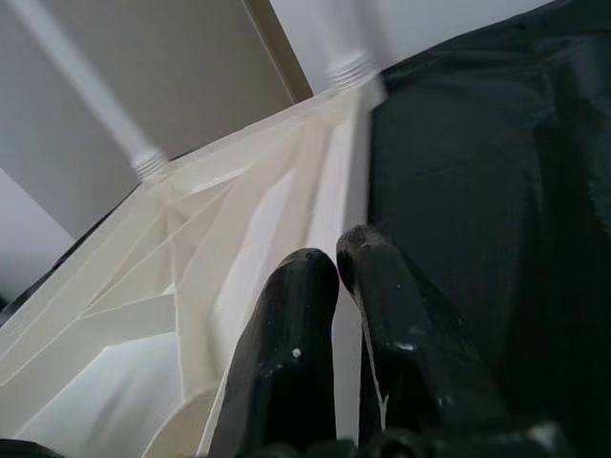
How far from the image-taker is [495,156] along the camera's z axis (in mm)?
261

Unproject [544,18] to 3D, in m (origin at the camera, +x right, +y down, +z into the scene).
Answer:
(0.226, -0.196, 0.366)

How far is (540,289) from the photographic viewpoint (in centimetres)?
16.2

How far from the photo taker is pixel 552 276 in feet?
0.543

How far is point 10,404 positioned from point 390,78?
449 mm

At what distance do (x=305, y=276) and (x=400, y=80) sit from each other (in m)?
0.422

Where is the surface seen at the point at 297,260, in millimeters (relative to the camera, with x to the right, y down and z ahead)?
(-2, 8, 84)

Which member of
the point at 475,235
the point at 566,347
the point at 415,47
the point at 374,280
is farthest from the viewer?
the point at 415,47

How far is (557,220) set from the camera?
19.1 centimetres

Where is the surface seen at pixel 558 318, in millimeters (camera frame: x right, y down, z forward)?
(98, 36, 149)

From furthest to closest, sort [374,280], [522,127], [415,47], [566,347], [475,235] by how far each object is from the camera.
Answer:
[415,47]
[522,127]
[475,235]
[566,347]
[374,280]

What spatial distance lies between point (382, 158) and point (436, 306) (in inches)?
10.39

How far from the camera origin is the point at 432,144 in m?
0.309

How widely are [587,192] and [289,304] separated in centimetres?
20.3

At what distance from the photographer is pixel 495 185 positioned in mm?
234

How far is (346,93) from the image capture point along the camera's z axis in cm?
39.7

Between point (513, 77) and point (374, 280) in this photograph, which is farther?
point (513, 77)

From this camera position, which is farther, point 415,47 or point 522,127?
point 415,47

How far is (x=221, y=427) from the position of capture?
6.1 cm

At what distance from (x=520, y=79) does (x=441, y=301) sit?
372 mm

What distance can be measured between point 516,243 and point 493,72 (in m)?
0.272

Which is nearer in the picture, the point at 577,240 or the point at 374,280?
the point at 374,280

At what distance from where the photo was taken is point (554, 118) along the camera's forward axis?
0.280 metres
